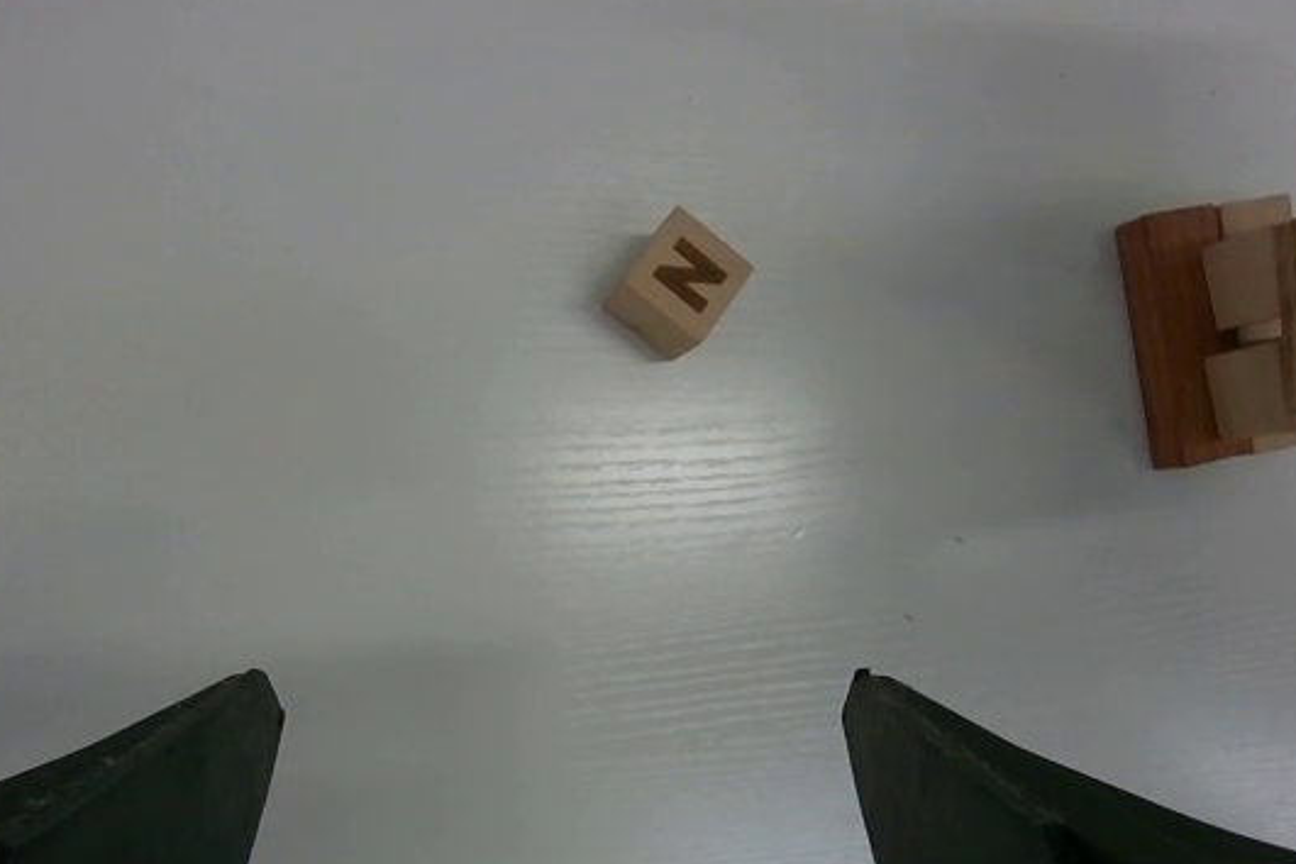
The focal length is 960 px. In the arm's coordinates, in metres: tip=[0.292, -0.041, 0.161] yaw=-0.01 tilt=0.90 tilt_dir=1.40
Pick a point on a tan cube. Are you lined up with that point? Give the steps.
Tan cube: at (684, 279)
Where the gripper would land, going straight down: (483, 638)
Gap right in the image ≈ 0.058 m
Gap up in the image ≈ 0.107 m
Image right, in the arm's axes = (cos(yaw), sin(yaw)) = (cos(-0.01), sin(-0.01)) = (1.000, -0.010)
Image up, in the arm's axes = (-sin(yaw), cos(yaw)) = (0.010, 1.000)
Move = gap right × image right + gap up × image up = 0.058 × (1.000, -0.010) + 0.107 × (0.010, 1.000) = (0.059, 0.106) m
Goal = tip + move = (0.292, -0.041) + (0.059, 0.106) = (0.351, 0.065) m
Length of the move = √(0.059² + 0.106²) = 0.121 m
Lined up (within 0.02 m)? 0.121 ≥ 0.02, so no
